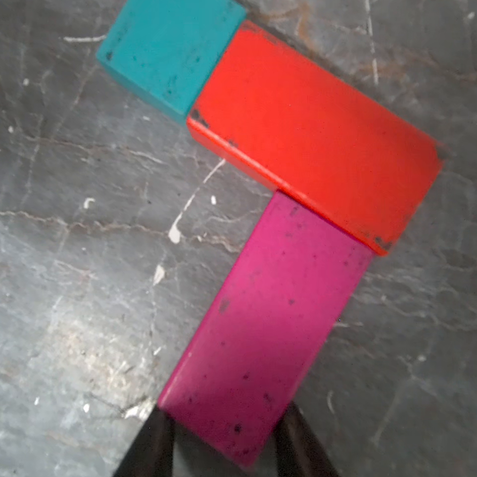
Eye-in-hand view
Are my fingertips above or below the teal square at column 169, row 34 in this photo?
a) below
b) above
a
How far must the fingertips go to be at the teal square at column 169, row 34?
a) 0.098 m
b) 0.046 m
a
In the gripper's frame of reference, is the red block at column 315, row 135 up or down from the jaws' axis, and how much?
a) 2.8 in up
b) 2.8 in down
a
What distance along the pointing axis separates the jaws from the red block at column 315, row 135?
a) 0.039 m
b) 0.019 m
b
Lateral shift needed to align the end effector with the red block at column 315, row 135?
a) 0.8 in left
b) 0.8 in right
b
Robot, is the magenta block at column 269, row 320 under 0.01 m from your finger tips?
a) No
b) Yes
a
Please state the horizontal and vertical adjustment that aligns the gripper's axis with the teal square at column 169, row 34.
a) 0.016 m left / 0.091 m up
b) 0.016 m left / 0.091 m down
a
